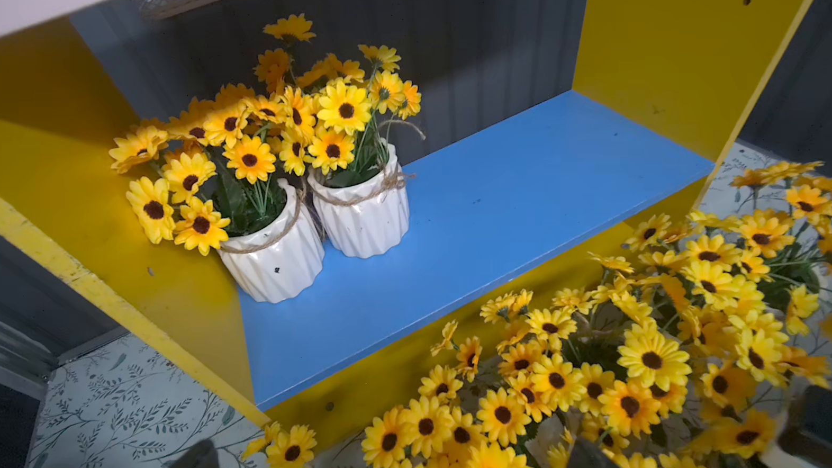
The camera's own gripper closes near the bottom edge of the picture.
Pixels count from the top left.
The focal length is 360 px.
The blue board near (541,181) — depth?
0.381 m
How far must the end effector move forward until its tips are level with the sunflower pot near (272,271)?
0.215 m
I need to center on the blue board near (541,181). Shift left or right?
Right
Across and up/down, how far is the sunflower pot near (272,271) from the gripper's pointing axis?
Left: 0.105 m, down: 0.068 m
